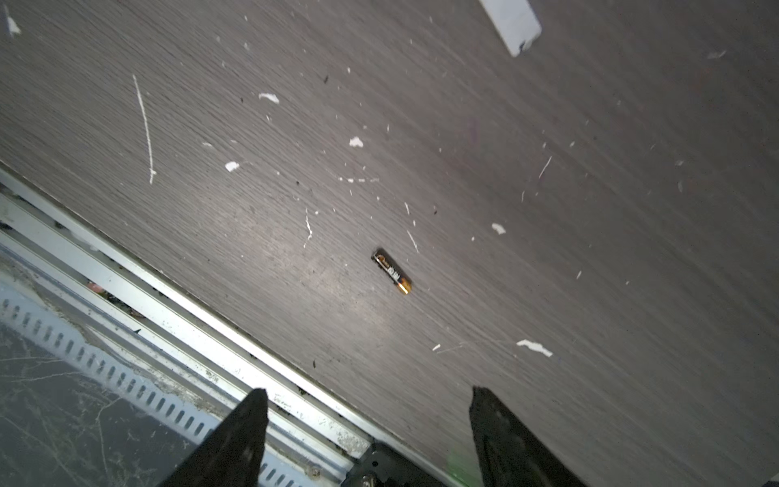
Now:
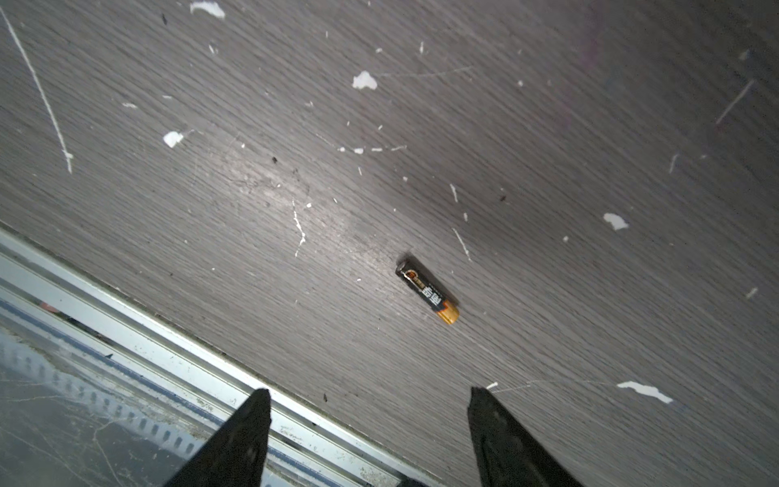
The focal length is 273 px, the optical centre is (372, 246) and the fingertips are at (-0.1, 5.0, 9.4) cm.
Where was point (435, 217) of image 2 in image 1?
[396, 223]
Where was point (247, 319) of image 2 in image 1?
[261, 296]
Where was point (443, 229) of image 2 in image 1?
[401, 231]
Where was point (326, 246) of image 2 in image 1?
[325, 240]
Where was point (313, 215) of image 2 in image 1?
[319, 219]
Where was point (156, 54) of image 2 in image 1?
[232, 117]
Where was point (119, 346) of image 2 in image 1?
[148, 322]
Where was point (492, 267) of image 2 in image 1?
[431, 257]
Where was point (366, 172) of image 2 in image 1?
[354, 193]
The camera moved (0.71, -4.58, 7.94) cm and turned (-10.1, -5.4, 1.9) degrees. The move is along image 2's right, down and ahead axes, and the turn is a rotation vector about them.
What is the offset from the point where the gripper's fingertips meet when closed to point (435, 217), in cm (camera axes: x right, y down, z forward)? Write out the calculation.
Same point in image 1: (396, 223)
Lens distortion: small
Corrected for the turn = (396, 223) rotated by (10.1, 5.4, -1.9) degrees = (422, 171)
Disparity in y = 171 - 217 = -46 px
Pixels from centre = 171 - 246 = -75 px
Depth = (focal length · move down - pixels from centre · move ahead) / disparity = (273 · (-4.58) - (-75) · 7.94) / (-46) = (-1250.34 - (-595.5)) / (-46) = -654.84 / (-46) = 14.2 cm
Right of the camera = (x - centre x) · depth / focal length = (435 - 372) · 14.2 / 273 = 3.3 cm
Down from the camera = (y - centre y) · depth / focal length = (217 - 246) · 14.2 / 273 = -1.5 cm
Offset = (right, down, depth) - fingertips = (3.3, -1.5, 14.2) - (-0.1, 5.0, 9.4) = (3.4, -6.5, 4.8) cm
If I closed now, would that point be between the fingertips? no
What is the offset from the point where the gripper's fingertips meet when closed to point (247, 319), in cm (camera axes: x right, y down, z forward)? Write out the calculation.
Same point in image 1: (261, 296)
Lens distortion: small
Corrected for the turn = (261, 296) rotated by (10.1, 5.4, -1.9) degrees = (292, 250)
Disparity in y = 250 - 319 = -69 px
Pixels from centre = 250 - 246 = 4 px
Depth = (focal length · move down - pixels from centre · move ahead) / disparity = (273 · (-4.58) - 4 · 7.94) / (-69) = (-1250.34 - 31.76) / (-69) = -1282.1 / (-69) = 18.6 cm
Right of the camera ≈ -8.5 cm
Down from the camera ≈ 4.7 cm
Offset = (right, down, depth) - fingertips = (-8.5, 4.7, 18.6) - (-0.1, 5.0, 9.4) = (-8.4, -0.3, 9.2) cm
If I closed now, would that point be between the fingertips? no
